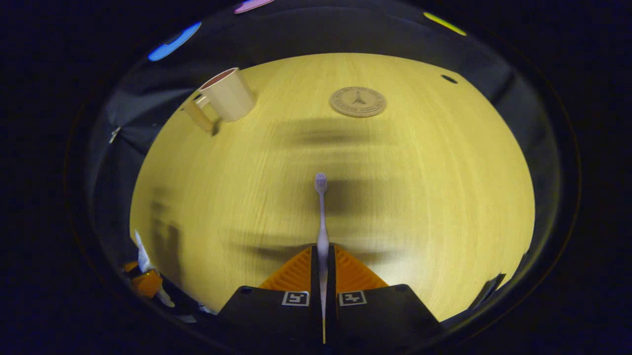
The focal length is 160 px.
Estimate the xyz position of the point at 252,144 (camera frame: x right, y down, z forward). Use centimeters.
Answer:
(-9.5, -6.2, 21.4)

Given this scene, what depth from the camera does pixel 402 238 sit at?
13.6 centimetres

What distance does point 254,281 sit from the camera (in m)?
0.139

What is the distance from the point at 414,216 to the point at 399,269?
6.7cm

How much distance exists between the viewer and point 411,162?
0.166 metres

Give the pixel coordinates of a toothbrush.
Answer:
[321,212]

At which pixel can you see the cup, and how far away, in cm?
(227, 94), 19.2 cm

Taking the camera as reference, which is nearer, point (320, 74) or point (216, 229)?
point (216, 229)

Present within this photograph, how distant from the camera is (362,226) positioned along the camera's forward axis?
14.8cm

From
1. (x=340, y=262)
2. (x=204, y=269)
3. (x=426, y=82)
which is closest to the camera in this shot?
(x=340, y=262)

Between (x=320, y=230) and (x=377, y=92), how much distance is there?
0.265 meters

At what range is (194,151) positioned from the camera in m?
0.239

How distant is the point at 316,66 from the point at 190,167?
38.1 centimetres

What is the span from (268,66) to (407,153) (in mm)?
472

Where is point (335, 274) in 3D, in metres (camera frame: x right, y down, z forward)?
(0.013, 0.072, 0.091)

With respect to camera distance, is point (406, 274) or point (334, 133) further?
point (334, 133)

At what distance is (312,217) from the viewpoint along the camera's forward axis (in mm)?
161

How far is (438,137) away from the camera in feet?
0.570

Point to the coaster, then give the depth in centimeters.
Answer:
[357, 102], 21.6 centimeters

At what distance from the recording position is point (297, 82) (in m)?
0.267
